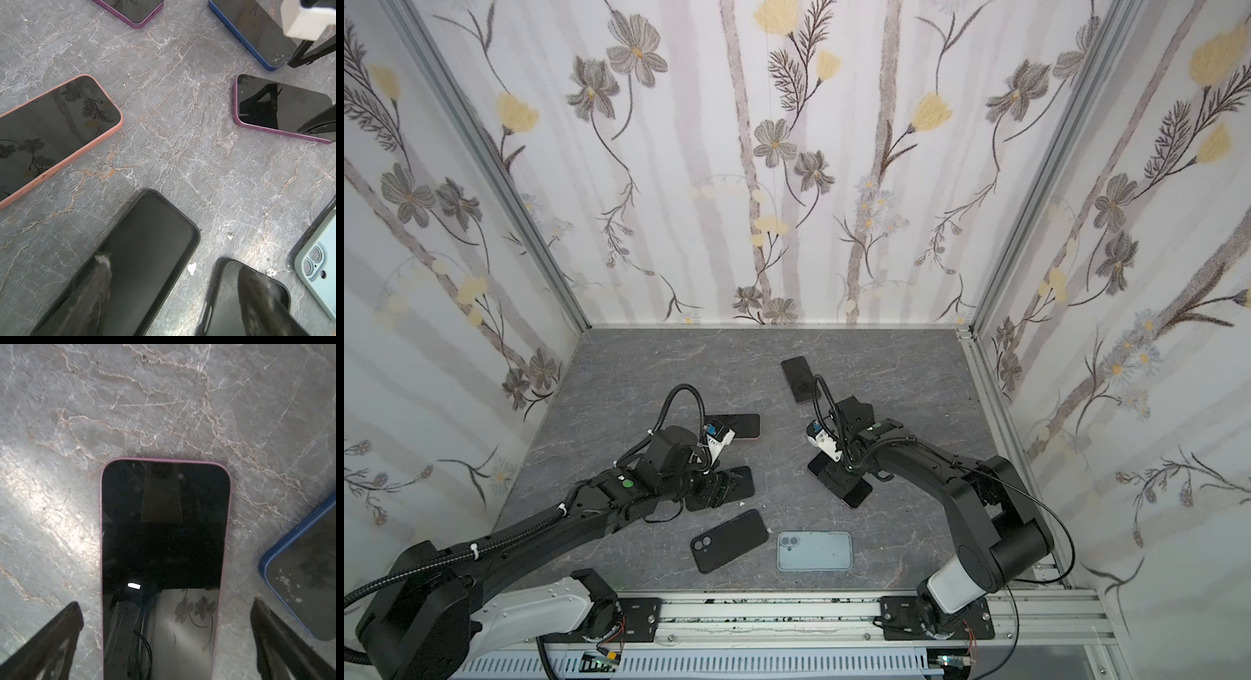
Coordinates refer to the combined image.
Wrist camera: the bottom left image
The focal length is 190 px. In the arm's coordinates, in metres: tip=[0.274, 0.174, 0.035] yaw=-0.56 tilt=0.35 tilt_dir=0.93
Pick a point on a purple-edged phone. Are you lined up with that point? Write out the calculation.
Purple-edged phone: at (165, 548)
Going straight down, the gripper lands at: (161, 591)
Gap right in the image ~ 0.003 m
Gap up in the image ~ 0.025 m
Image right, in the arm's axes = (cos(yaw), sin(yaw)) = (cos(-0.56), sin(-0.56)) = (0.847, -0.531)
Image up, in the arm's axes = (-sin(yaw), cos(yaw)) = (0.531, 0.847)
Move = gap right * image right + gap up * image up = 0.003 * (0.847, -0.531) + 0.025 * (0.531, 0.847) = (0.016, 0.020) m
Goal = tip + move = (0.274, 0.174) + (0.016, 0.020) = (0.290, 0.194) m
Length of the move = sqrt(0.016**2 + 0.020**2) = 0.026 m
Lined up (within 0.02 m)? 0.026 >= 0.02, so no
